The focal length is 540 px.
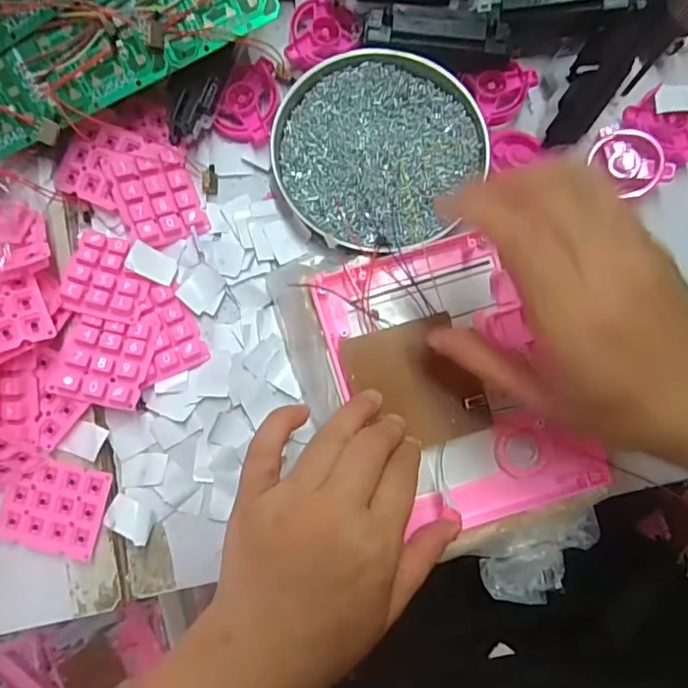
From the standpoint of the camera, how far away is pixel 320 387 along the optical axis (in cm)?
32.3

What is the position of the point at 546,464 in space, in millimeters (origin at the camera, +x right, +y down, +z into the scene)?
(119, 71, 317)

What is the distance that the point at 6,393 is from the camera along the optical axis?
30.9 cm

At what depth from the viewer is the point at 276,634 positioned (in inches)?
8.87

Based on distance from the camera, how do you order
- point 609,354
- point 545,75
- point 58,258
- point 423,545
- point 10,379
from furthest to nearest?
1. point 545,75
2. point 58,258
3. point 10,379
4. point 423,545
5. point 609,354

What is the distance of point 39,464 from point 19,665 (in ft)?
2.157

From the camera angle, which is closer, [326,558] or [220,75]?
[326,558]

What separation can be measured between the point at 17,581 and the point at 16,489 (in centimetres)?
5.4

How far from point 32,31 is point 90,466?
25.2cm

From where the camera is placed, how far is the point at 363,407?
29.0 cm

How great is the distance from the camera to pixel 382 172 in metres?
0.353

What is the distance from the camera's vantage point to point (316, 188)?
1.163 ft

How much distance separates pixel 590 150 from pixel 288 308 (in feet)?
0.767

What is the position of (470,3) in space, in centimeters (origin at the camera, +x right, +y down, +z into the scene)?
(8.3, -22.4, 35.3)

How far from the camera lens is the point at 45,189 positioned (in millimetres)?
339

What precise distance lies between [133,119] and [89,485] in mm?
237

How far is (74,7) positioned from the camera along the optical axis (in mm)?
300

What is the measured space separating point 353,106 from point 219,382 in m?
0.205

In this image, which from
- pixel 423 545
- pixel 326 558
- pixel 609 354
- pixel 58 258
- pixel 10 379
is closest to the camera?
pixel 609 354

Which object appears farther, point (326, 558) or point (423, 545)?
point (423, 545)

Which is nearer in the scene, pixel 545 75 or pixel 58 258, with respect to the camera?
pixel 58 258

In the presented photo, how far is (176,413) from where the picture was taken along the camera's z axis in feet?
1.125

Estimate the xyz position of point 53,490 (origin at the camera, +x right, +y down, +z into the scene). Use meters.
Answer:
(-0.171, 0.086, 0.317)
